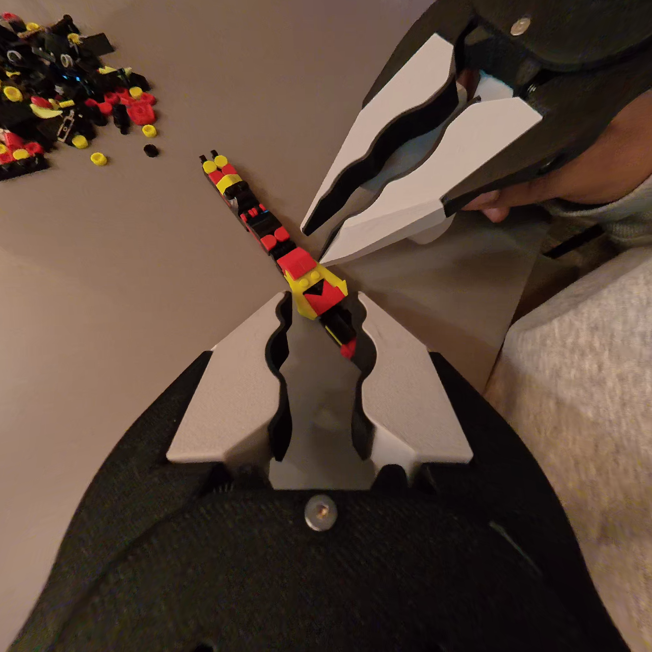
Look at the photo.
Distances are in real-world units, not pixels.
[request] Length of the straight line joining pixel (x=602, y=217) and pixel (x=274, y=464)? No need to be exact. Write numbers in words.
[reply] twenty-five centimetres
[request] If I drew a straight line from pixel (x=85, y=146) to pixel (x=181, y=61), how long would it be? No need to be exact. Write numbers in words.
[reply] ten centimetres
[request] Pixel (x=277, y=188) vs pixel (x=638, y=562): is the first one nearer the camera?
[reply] no
